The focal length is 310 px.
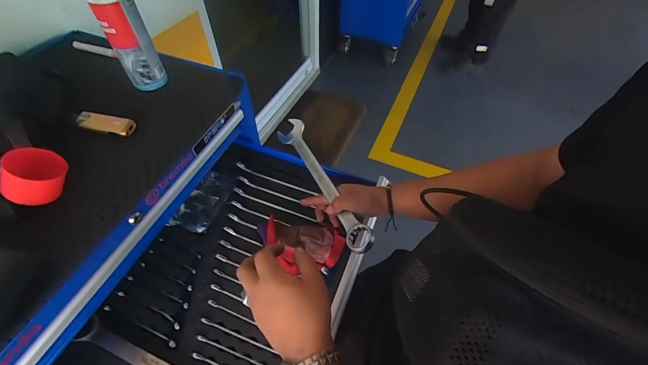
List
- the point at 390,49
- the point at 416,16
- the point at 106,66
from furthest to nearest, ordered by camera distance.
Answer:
1. the point at 416,16
2. the point at 390,49
3. the point at 106,66

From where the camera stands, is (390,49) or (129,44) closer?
(129,44)

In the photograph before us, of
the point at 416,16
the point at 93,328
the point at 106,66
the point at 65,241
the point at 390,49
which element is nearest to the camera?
the point at 65,241

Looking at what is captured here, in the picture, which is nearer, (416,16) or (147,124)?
(147,124)

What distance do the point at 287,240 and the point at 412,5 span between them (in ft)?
7.808

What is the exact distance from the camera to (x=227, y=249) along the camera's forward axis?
56.7cm

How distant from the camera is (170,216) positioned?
1.951ft

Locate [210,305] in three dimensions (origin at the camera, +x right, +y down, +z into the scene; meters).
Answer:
(-0.189, 0.204, 0.507)

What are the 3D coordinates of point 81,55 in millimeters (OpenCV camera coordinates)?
(-510, -266, 643)

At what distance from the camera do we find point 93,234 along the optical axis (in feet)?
1.340

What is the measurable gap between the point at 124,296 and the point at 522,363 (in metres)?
0.573

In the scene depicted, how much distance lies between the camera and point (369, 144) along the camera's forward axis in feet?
6.119

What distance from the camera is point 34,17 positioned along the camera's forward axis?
748 millimetres

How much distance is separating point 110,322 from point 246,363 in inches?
9.02

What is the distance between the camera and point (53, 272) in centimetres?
37.0

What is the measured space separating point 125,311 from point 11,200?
8.93 inches

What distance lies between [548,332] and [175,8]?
1.542 metres

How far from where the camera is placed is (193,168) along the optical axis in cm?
54.0

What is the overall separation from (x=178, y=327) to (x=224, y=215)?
0.672ft

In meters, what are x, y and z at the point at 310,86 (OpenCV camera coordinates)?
(-0.090, -0.659, 2.109)

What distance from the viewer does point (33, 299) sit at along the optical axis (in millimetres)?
357

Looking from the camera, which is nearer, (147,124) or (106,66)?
(147,124)

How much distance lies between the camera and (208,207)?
0.615 meters
